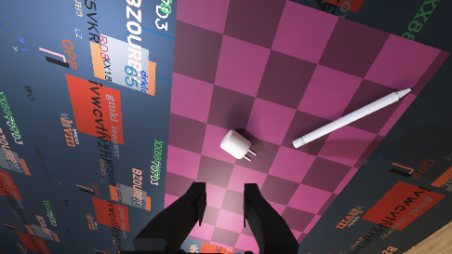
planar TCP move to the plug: Right by 0.8 centimetres; up by 0.9 centimetres.
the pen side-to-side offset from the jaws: Right by 15.0 centimetres.
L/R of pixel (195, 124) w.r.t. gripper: Left.
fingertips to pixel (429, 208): 35.4 centimetres.
